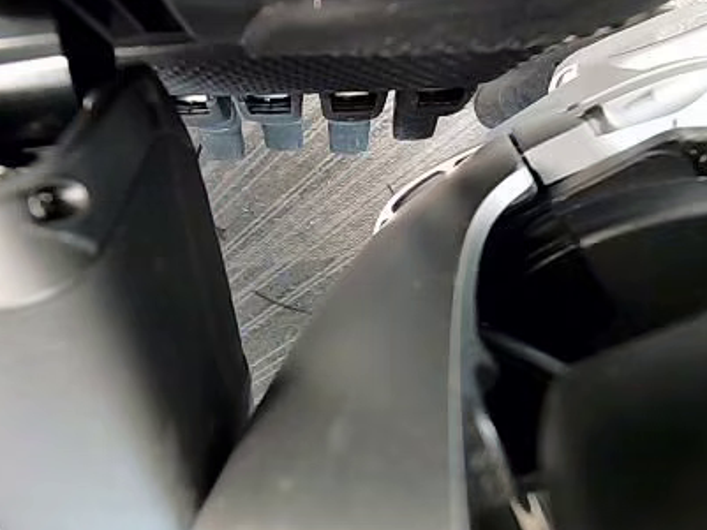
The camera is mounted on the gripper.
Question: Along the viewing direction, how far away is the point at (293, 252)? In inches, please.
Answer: 31.0 in.

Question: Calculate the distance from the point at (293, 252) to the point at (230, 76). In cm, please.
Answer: ~71.3 cm

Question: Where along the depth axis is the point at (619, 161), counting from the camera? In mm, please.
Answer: I'd say 152 mm.

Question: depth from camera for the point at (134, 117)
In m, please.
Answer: Somewhere near 0.056 m.

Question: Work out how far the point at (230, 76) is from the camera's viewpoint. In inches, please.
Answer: I'd estimate 3.1 in.

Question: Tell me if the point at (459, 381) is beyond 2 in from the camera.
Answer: yes

